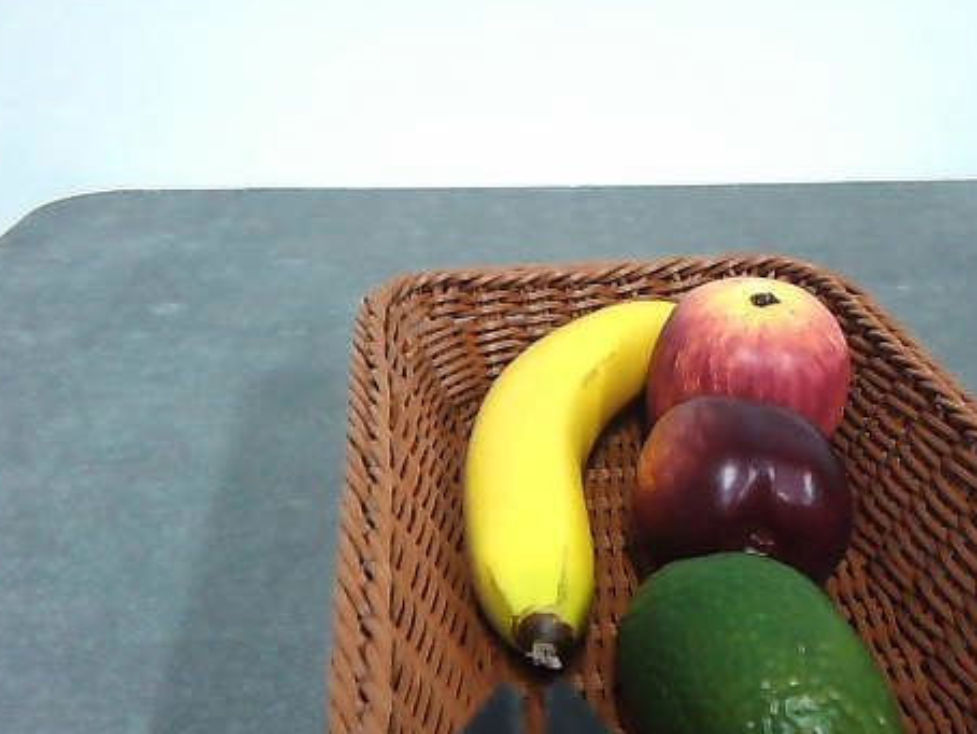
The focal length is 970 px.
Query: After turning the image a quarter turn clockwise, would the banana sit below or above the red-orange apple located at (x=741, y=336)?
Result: Above
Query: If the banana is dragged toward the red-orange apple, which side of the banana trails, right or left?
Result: Left
